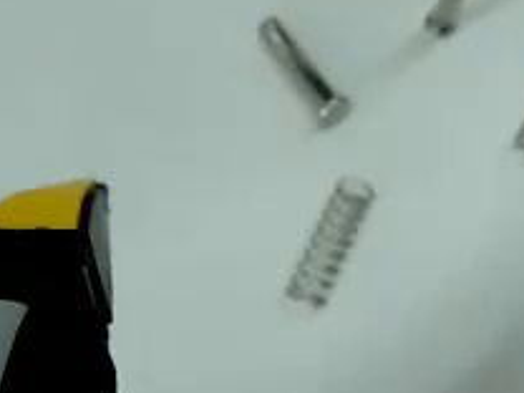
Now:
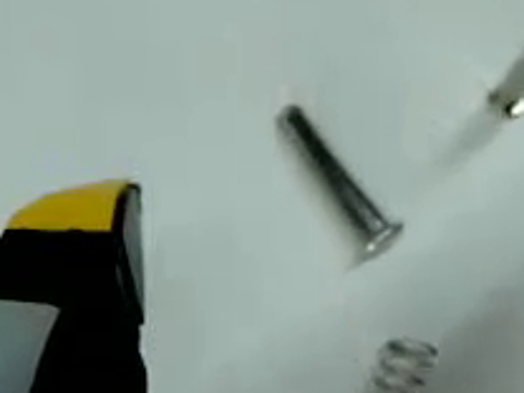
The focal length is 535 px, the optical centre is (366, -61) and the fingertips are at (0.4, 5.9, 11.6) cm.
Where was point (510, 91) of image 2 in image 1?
[446, 17]
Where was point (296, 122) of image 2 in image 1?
[274, 28]
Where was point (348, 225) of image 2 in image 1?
[312, 99]
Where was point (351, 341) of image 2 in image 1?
[309, 185]
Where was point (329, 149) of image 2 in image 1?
[298, 45]
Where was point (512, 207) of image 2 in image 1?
[444, 99]
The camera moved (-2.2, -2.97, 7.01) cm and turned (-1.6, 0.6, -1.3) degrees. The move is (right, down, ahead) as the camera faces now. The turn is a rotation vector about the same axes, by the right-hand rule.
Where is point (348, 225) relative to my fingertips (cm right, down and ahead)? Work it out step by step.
Same point in image 1: (312, 99)
Lens distortion: too large to triangulate
Estimated depth ≈ 16.0 cm
Right of the camera ≈ -0.6 cm
Down from the camera ≈ 9.5 cm
Offset = (right, down, depth) - fingertips = (-0.6, 9.5, 16.0) - (0.4, 5.9, 11.6) = (-1.0, 3.6, 4.4) cm
Would closing now pinch that exact spot? no
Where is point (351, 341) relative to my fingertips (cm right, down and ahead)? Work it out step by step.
Same point in image 1: (309, 185)
Lens distortion: too large to triangulate
Estimated depth ≈ 13.0 cm
Right of the camera ≈ -0.5 cm
Down from the camera ≈ 12.3 cm
Offset = (right, down, depth) - fingertips = (-0.5, 12.3, 13.0) - (0.4, 5.9, 11.6) = (-0.9, 6.4, 1.4) cm
Would closing now pinch that exact spot? no
